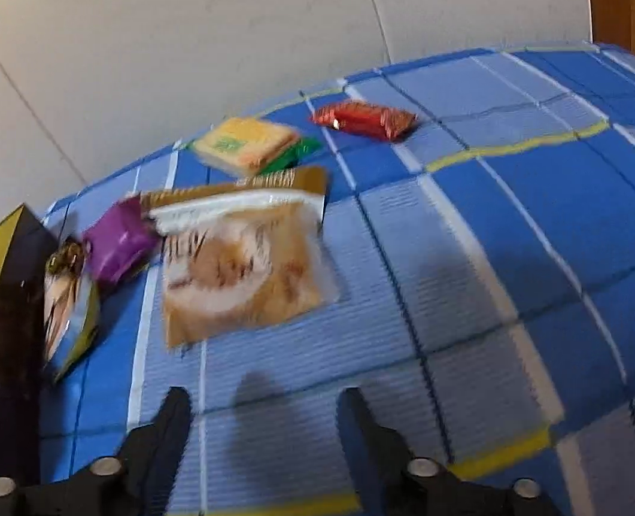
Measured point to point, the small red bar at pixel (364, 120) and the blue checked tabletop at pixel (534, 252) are 0.143 meters apart.
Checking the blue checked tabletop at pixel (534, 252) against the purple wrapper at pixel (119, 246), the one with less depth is the blue checked tabletop.
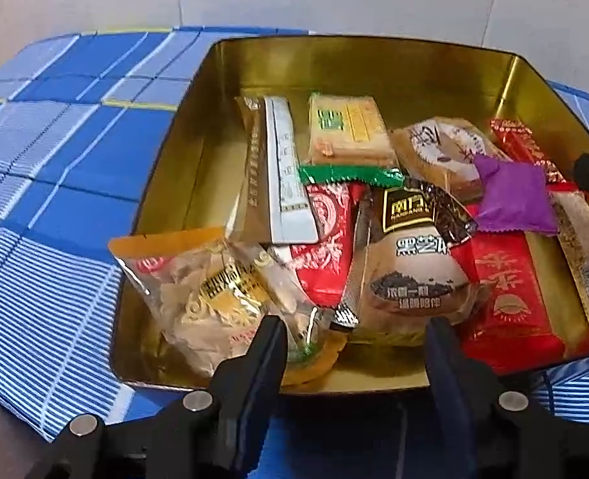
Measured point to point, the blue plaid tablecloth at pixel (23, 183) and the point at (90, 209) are 0.091 meters apart.
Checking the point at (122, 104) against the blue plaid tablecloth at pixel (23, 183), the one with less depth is the blue plaid tablecloth at pixel (23, 183).
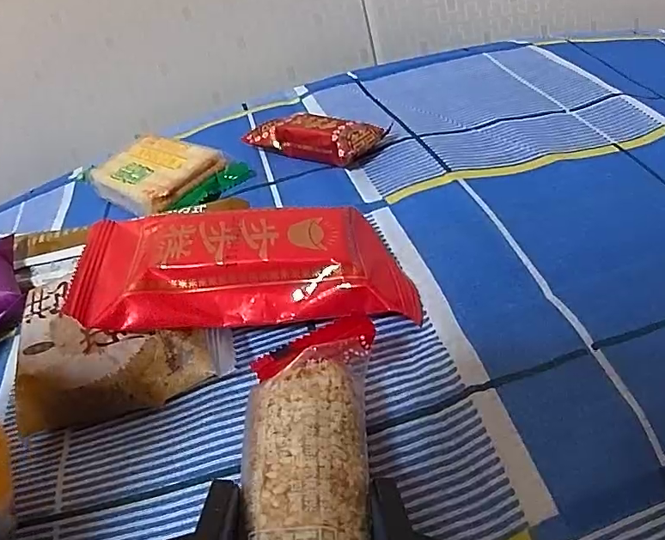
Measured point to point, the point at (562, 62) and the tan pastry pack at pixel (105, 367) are 0.335 meters apart.
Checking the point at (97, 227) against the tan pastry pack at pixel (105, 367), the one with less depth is the tan pastry pack at pixel (105, 367).
